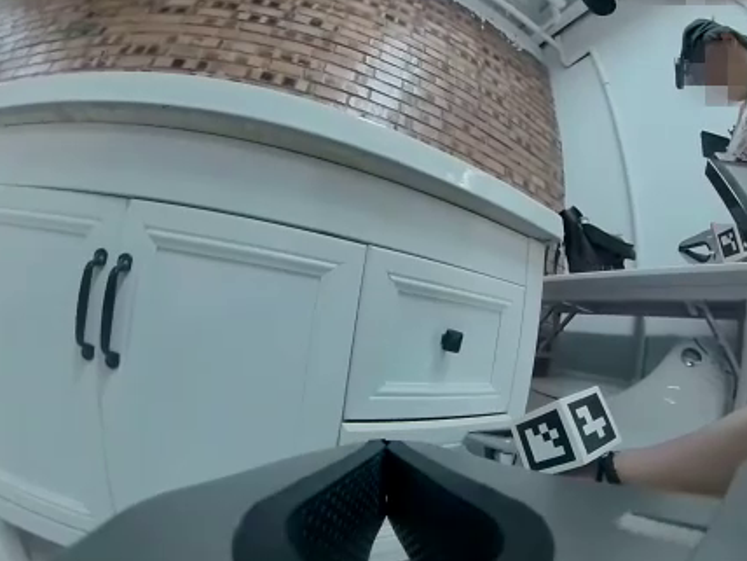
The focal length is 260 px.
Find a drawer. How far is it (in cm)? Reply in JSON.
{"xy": [407, 371], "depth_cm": 34.6}
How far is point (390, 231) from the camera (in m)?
0.332
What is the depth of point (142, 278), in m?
0.225
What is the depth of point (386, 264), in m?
0.328
